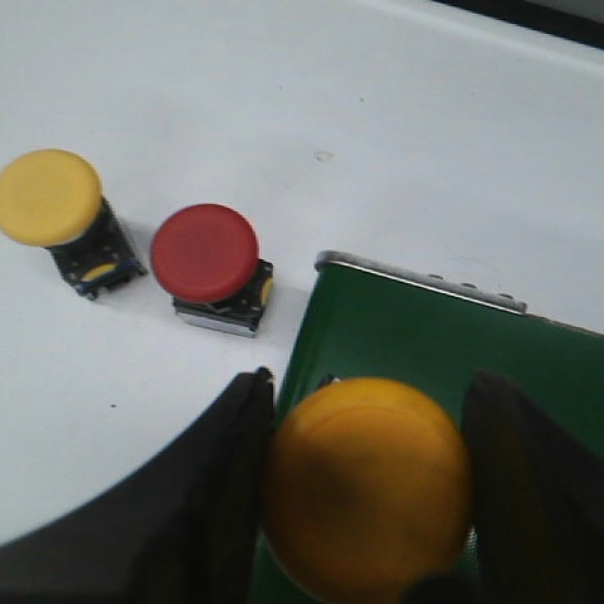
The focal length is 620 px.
Someone sees this photo directly on a screen. Which half, right or left, should they look at to find the red button at (x=205, y=251)? Left
If the arms must not cross, with one working from the image's left and the other from its right, which object goes to the left arm, the yellow button at (x=45, y=195) or the red button at (x=205, y=251)? The yellow button
